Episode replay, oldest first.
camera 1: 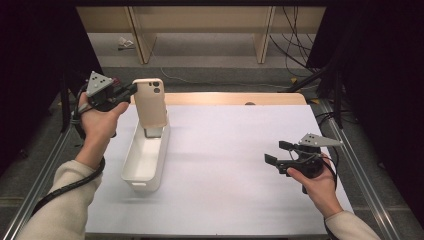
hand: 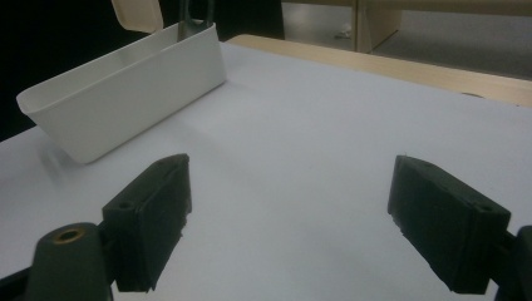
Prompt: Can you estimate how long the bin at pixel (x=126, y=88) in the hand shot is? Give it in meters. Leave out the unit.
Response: 0.259

